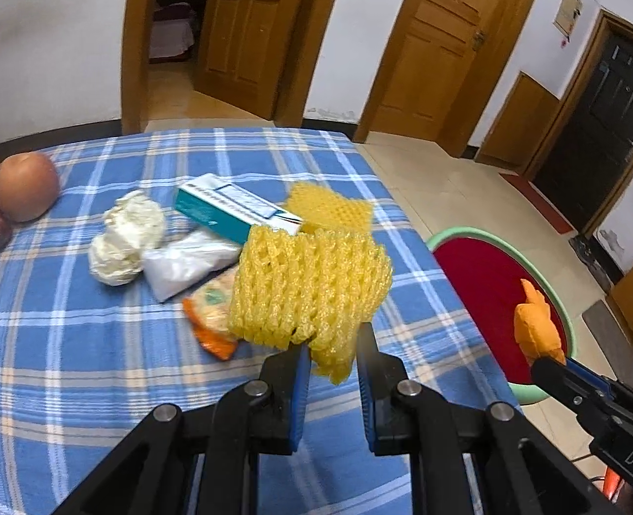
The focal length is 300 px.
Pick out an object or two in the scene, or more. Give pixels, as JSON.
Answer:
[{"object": "blue plaid tabletop", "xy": [70, 346]}]

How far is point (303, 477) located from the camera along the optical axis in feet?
0.450

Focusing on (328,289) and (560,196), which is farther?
(560,196)

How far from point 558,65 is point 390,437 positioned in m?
2.973

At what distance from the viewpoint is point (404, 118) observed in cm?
194.2

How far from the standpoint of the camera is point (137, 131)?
4.193 feet

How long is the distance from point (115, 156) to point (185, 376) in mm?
279

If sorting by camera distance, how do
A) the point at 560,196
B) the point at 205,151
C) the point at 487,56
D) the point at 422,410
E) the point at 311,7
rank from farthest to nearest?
1. the point at 560,196
2. the point at 487,56
3. the point at 311,7
4. the point at 205,151
5. the point at 422,410

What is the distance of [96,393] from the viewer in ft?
0.446

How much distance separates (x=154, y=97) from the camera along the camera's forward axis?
5.709ft

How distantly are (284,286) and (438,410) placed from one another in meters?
0.073

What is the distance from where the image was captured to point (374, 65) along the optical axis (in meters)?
1.393

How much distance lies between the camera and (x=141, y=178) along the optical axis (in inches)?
10.71

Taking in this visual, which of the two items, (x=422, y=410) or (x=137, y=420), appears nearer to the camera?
(x=422, y=410)

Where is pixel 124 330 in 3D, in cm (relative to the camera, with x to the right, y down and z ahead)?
(-12.9, 4.9, 17.0)

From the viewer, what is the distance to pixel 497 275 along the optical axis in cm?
39.6

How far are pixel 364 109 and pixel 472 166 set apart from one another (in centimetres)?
105.4

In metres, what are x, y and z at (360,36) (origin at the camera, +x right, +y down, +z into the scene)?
(0.205, -1.125, 1.239)
